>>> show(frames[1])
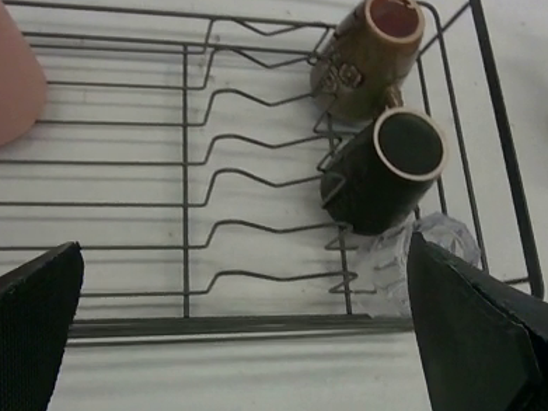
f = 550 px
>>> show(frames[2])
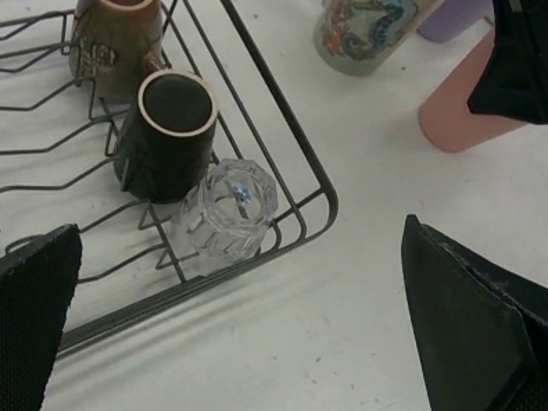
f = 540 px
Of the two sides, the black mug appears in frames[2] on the left.
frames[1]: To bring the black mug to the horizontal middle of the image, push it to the left.
